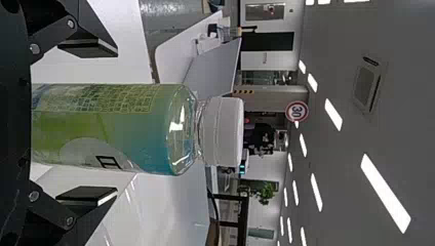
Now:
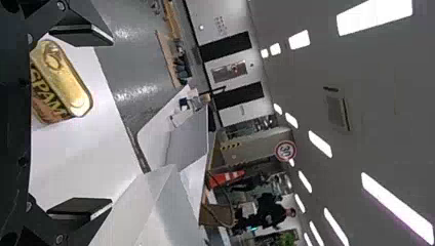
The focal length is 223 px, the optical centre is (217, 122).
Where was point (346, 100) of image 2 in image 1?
[381, 78]
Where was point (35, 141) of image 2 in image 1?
out of view
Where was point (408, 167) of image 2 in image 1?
[416, 163]
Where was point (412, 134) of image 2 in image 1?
out of view
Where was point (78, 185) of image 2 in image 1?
hidden
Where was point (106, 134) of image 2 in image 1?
[117, 31]
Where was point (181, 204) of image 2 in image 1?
hidden
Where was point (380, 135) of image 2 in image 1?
[401, 124]
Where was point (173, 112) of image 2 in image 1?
[200, 36]
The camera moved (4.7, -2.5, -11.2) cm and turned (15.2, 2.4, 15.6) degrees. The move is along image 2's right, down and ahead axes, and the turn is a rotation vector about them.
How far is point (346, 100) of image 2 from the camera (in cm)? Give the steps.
Match in image 1: (381, 78)
Lens distortion: small
Corrected for the turn = (381, 78) rotated by (-15.2, -2.4, -15.6) degrees = (352, 99)
Parallax in x = 352 − 346 = 6 px, too small to triangulate
Estimated depth ≈ 360.0 cm
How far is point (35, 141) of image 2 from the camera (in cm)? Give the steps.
Match in image 1: out of view, so can't triangulate
Estimated depth ≈ 27.8 cm
